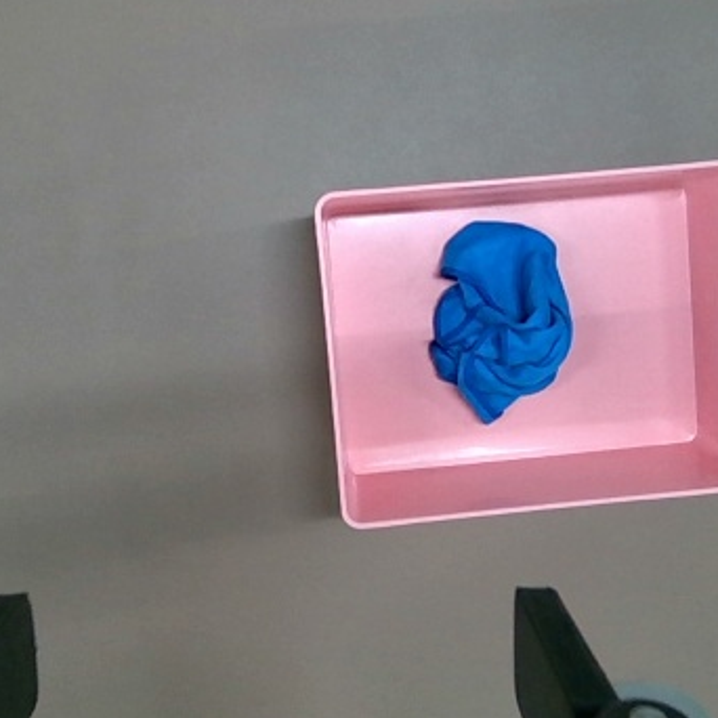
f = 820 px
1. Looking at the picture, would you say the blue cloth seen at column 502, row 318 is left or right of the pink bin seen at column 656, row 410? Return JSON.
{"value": "left"}
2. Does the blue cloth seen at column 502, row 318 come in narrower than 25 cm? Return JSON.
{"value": true}
